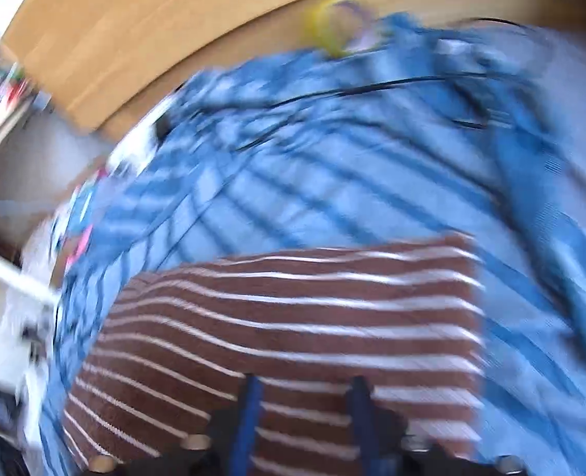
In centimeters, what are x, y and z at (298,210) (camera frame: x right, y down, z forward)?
(0.5, -2.5, 27.9)

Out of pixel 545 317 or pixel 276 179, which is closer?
pixel 545 317

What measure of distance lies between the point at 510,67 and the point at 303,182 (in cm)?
26.7

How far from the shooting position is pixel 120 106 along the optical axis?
0.503 m

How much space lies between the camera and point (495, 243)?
185 mm

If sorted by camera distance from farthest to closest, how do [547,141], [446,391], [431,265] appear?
[547,141]
[431,265]
[446,391]

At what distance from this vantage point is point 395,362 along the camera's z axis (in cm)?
11.1

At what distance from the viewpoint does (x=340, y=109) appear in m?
0.318

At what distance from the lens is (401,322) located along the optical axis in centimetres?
12.3

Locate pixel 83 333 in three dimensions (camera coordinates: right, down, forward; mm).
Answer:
(-267, 107, 325)

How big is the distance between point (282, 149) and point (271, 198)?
64mm

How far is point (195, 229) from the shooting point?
12.97 inches

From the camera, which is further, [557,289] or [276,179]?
[276,179]

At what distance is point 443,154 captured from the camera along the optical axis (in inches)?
9.37

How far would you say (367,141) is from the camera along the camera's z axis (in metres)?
0.289

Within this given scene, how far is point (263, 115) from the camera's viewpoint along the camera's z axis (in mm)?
354

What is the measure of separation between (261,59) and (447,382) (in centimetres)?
45.3

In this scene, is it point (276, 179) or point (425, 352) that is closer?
point (425, 352)

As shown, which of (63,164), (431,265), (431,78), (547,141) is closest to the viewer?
(431,265)

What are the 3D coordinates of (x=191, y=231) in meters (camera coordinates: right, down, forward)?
(-0.109, -0.010, 0.331)

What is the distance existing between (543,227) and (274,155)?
0.856 feet

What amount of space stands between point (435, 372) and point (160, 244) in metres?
0.314

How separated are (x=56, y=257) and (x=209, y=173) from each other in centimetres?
63.7
